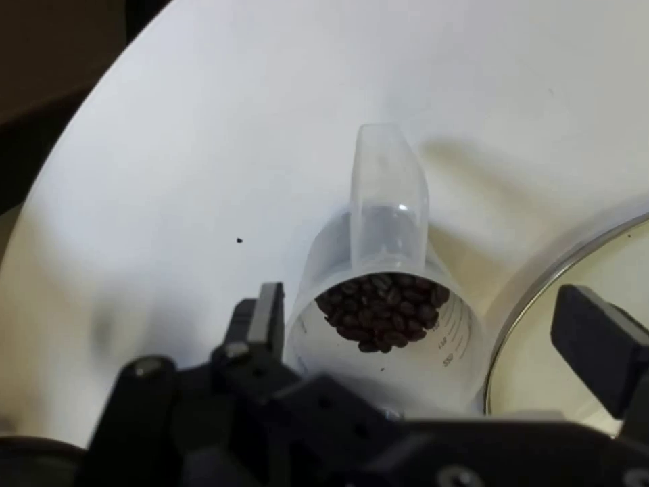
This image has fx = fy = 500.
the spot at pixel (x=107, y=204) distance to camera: 27.5cm
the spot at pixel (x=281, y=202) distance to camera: 27.1cm
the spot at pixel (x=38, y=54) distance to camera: 102.9cm
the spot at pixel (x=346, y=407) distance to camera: 9.0cm
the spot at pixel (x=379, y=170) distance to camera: 25.4cm
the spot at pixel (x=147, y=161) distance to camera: 26.5cm
